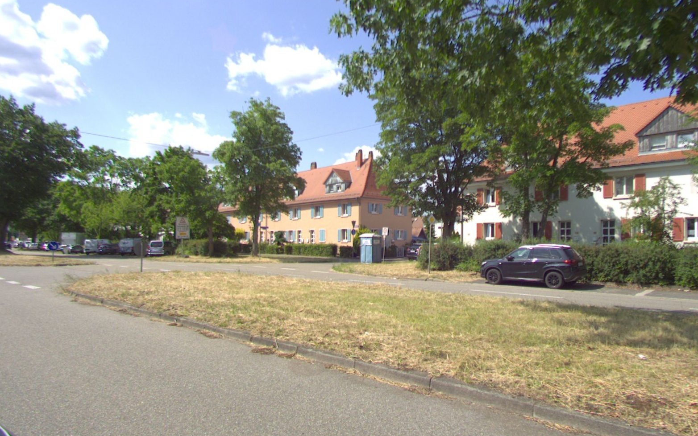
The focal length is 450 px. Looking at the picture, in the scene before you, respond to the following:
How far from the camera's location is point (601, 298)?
51.1ft

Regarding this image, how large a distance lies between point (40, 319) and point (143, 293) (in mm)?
3058

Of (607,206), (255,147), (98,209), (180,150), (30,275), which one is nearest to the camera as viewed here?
(30,275)

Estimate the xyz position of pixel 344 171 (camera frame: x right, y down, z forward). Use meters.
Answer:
(-0.43, -5.58, 55.25)

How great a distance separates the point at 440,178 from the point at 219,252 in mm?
24817

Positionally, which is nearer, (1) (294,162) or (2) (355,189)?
(1) (294,162)

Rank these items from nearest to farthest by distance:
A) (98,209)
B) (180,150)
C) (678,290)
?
(678,290) < (180,150) < (98,209)

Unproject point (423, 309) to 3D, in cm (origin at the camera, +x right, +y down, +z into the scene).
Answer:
(155, 184, 910)

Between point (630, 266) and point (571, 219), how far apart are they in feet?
47.6

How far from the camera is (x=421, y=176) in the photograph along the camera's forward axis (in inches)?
970

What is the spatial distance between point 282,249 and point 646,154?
40485 mm

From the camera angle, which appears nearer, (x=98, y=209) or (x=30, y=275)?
(x=30, y=275)

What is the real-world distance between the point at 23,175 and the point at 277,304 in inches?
2016

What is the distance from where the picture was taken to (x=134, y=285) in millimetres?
15188

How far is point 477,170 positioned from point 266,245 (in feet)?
130

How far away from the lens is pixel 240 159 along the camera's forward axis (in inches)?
1429

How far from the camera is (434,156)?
25010 mm

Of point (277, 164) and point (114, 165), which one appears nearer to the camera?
point (277, 164)

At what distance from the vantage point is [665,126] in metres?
26.8

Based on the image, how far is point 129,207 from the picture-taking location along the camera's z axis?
2565 inches

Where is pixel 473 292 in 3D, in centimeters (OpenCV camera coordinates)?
(495, 286, 1733)

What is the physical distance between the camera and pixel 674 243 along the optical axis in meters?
17.2

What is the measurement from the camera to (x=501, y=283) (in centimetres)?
1790
